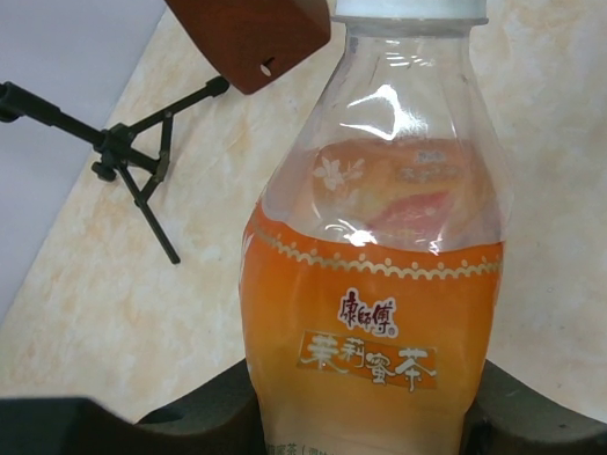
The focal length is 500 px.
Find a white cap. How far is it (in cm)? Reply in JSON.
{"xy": [440, 6], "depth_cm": 8.3}
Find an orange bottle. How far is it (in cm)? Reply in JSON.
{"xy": [372, 264], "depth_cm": 8.3}
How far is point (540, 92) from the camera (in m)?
0.325
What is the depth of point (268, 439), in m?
0.092
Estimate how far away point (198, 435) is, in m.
0.062
